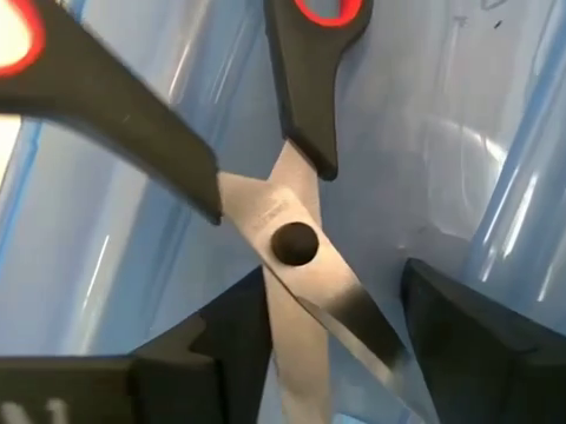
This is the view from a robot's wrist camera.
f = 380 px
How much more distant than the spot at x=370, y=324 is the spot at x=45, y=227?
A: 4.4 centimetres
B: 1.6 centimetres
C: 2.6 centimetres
A
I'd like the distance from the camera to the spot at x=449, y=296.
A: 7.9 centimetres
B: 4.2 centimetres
A
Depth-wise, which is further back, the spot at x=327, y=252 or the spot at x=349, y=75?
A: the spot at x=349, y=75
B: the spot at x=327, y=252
A
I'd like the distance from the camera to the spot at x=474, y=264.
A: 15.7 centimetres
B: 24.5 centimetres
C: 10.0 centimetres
C
